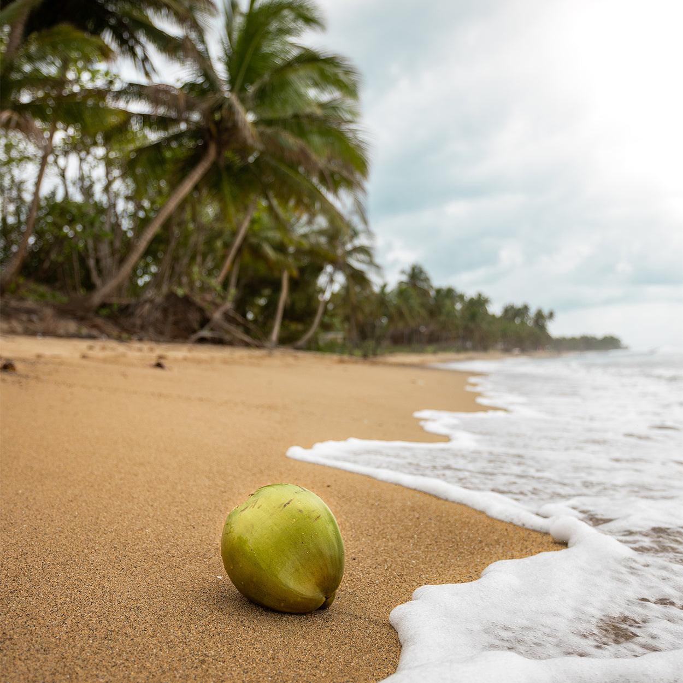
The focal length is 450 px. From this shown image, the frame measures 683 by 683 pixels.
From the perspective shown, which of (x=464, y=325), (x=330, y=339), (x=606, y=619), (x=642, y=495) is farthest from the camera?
(x=464, y=325)

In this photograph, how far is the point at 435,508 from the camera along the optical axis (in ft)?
5.99

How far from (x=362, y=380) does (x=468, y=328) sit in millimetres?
55699

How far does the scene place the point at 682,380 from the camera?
1157 cm

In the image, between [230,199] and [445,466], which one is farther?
[230,199]

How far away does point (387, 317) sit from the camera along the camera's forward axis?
1446 inches

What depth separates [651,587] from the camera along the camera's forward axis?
4.21 ft

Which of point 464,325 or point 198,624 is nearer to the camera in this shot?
point 198,624

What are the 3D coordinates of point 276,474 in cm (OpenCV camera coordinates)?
(-30, 61, 205)

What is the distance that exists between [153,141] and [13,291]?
510cm

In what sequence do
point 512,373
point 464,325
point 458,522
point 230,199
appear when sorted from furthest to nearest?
1. point 464,325
2. point 512,373
3. point 230,199
4. point 458,522

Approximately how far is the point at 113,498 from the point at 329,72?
32.3ft

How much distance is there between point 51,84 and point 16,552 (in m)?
9.14

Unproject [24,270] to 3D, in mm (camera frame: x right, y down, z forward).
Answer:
(-10462, -2356, 14797)

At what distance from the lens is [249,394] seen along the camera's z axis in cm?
436

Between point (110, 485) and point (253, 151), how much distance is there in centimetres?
1016

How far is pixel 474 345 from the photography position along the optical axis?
217 ft

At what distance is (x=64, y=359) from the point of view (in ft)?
15.2

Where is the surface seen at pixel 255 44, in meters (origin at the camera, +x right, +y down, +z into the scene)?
(-1.74, -6.05, 9.12)

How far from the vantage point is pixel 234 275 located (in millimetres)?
15805

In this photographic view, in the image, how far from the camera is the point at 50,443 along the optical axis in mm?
2059

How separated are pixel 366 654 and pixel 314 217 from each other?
10862 mm

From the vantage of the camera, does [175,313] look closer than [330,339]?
Yes
